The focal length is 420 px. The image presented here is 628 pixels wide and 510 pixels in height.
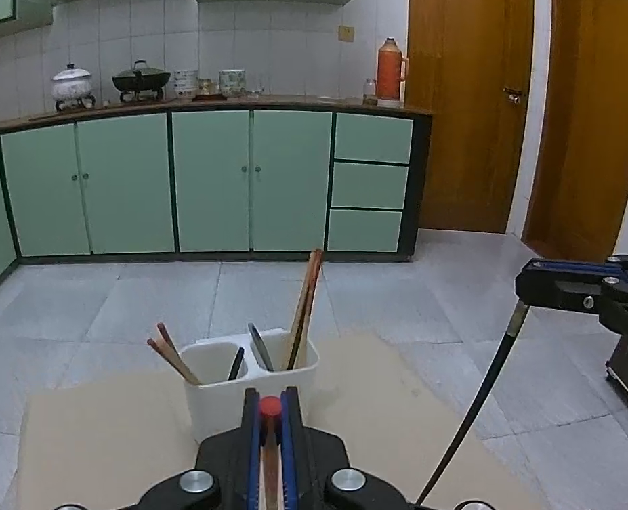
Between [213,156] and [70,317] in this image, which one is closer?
[70,317]

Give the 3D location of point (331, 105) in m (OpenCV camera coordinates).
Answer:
(0.088, -0.663, 1.769)

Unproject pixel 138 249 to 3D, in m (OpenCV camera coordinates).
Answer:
(-0.872, -0.037, 1.949)

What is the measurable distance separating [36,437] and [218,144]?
155.7 cm

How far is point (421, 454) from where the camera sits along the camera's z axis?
0.467m

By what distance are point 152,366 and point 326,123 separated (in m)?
1.244

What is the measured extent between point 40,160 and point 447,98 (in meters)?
2.274

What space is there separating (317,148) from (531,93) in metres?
1.615

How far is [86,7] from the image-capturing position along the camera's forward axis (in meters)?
1.820

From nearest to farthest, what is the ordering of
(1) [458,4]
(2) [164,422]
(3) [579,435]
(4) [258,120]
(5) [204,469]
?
(5) [204,469] → (2) [164,422] → (3) [579,435] → (4) [258,120] → (1) [458,4]

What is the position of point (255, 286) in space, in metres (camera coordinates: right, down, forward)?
(-0.259, 0.139, 1.840)

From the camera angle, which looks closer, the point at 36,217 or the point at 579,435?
the point at 579,435

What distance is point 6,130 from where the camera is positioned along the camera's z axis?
1.572 m

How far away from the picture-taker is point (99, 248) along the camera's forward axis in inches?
75.53

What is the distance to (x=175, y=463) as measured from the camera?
42.3 cm

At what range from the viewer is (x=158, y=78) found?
1824 millimetres

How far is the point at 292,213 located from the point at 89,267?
1.072 m

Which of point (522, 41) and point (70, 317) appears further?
point (522, 41)

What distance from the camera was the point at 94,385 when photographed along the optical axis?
0.518m

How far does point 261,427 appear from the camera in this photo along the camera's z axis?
0.336ft

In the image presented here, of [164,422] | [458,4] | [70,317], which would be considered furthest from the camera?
[458,4]

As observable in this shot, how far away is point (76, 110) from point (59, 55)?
593 mm

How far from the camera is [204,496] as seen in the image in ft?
0.226
